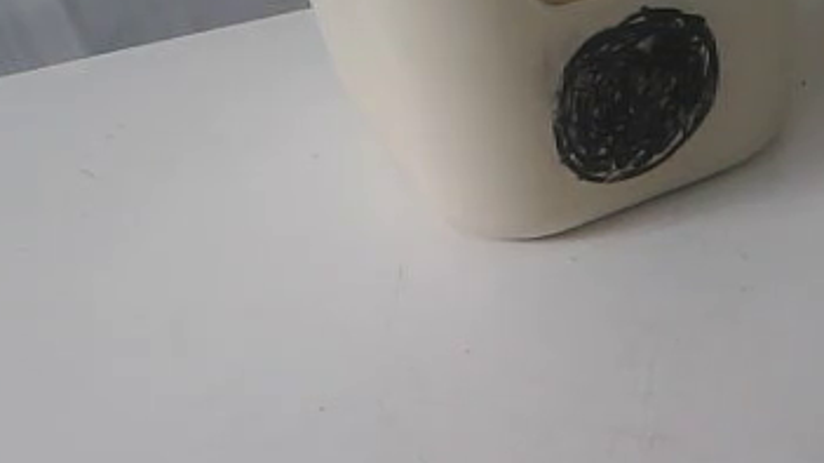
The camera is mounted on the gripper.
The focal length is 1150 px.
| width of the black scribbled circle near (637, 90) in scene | 3 in |
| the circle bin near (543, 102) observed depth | 16 in |
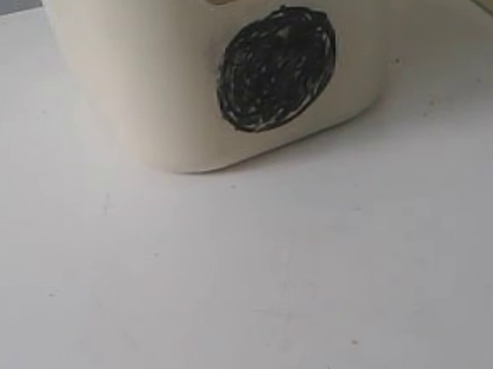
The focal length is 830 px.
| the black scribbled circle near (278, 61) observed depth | 17 in |
